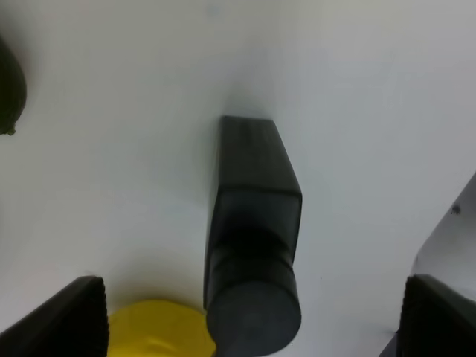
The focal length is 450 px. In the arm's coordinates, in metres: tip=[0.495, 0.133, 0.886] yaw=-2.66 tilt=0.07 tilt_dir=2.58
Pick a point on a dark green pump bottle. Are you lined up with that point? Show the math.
Dark green pump bottle: at (256, 164)
Spot straight below the gripper: (245, 207)
Offset right in the image ≈ 0.005 m
Offset up in the image ≈ 0.006 m
Image right, in the arm's axes = (cos(yaw), sin(yaw)) = (cos(-2.66), sin(-2.66)) = (-0.886, -0.463)
Image up, in the arm's axes = (-sin(yaw), cos(yaw)) = (0.463, -0.886)
Move = offset right × image right + offset up × image up = 0.005 × (-0.886, -0.463) + 0.006 × (0.463, -0.886) = (-0.002, -0.008) m
Target = tip + move = (0.495, 0.133) + (-0.002, -0.008) = (0.493, 0.125) m
Length of the move = √((-0.002)² + (-0.008)²) = 0.008 m
Lined up (within 0.02 m)? 0.008 < 0.02, so yes
